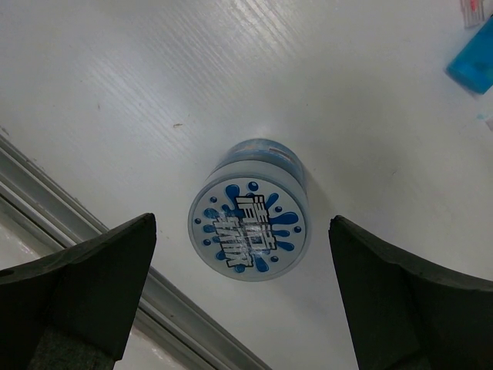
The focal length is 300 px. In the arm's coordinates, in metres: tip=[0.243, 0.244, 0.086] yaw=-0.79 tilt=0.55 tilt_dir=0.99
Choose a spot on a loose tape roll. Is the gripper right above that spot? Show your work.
Loose tape roll: at (250, 223)
Where the gripper would land: (242, 219)
Error right in the picture: about 0.004 m
Error up in the picture: about -0.003 m
Picture right, in the arm's axes = (cos(yaw), sin(yaw)) = (cos(-0.79), sin(-0.79)) = (0.704, -0.710)
Picture up, in the arm's axes = (-sin(yaw), cos(yaw)) = (0.710, 0.704)
Move = error right * picture right + error up * picture up = 0.004 * (0.704, -0.710) + (-0.003) * (0.710, 0.704) = (0.001, -0.005) m
New position = tip + move = (0.243, 0.244) + (0.001, -0.005) = (0.244, 0.239) m
Length of the move = sqrt(0.001^2 + (-0.005)^2) = 0.005 m
Lined up (within 0.02 m)? 0.005 < 0.02, so yes
